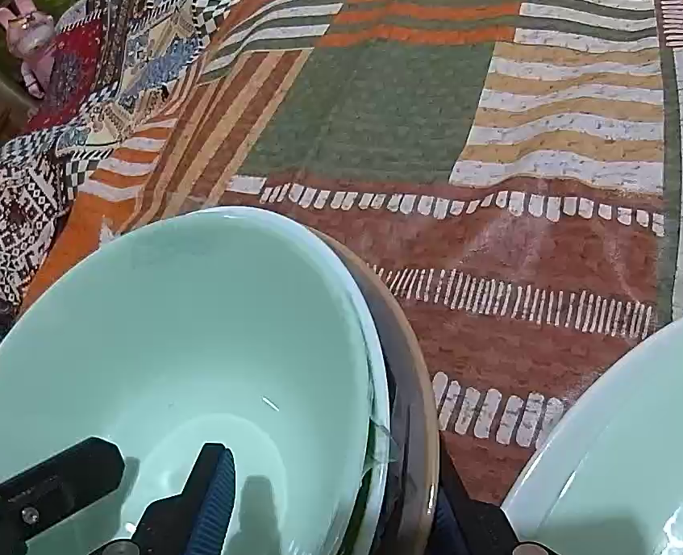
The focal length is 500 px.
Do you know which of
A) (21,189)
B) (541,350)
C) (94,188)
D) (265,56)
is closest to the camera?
(541,350)

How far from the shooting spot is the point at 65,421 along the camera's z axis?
0.497ft

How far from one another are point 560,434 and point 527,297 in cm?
5.4

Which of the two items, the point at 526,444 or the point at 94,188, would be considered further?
the point at 94,188

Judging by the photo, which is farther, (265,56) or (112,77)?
(112,77)

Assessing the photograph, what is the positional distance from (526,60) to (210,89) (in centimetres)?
21.9

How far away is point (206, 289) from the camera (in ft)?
0.49

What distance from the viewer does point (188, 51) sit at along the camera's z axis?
52.7 cm

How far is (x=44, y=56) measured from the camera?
72.4 centimetres

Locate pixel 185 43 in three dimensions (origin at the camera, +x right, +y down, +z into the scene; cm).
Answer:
(-18.2, -28.8, 53.7)

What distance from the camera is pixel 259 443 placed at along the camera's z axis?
0.14 m

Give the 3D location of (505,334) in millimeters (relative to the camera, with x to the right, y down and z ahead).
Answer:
(51, 17, 150)

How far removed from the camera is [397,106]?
22.5 centimetres

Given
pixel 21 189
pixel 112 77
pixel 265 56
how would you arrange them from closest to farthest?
pixel 265 56, pixel 21 189, pixel 112 77

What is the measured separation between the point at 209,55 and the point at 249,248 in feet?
1.04

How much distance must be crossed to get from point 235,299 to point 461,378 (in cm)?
7.3

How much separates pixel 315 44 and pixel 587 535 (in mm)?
282

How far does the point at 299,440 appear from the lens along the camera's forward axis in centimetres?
13.4

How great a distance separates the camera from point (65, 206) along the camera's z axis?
1.730ft

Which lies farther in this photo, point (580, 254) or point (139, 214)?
point (139, 214)

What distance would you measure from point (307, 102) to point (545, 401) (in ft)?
0.62

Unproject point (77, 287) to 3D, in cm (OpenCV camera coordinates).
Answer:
(-9.0, 0.1, 15.4)

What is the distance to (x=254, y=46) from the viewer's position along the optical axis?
30.1 cm
